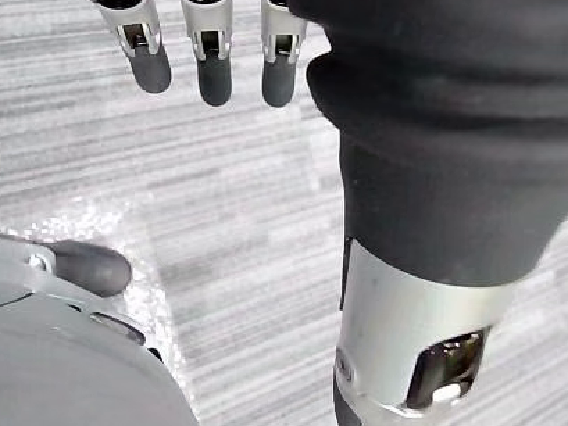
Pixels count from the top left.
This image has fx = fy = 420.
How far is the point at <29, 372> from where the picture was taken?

Somewhere near 4.3 in.

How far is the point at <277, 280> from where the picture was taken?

Somewhere near 24.1 in.

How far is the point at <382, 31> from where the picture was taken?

Somewhere near 2.2 in.

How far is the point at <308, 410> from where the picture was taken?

Somewhere near 25.0 in.

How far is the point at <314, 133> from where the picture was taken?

Somewhere near 24.9 in.

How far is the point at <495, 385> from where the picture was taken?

Somewhere near 30.5 in.

